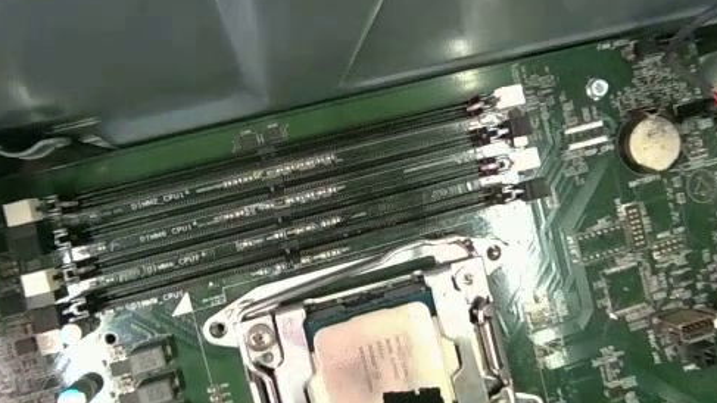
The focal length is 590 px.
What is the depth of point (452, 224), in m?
0.198
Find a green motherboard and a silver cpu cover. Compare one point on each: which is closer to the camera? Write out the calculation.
Green motherboard: at (624, 255), depth ≈ 20.9 cm
Silver cpu cover: at (411, 324), depth ≈ 18.8 cm
Depths: 18.8 < 20.9
Closer to the camera: silver cpu cover
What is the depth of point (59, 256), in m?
0.166
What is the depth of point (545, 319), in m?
0.204
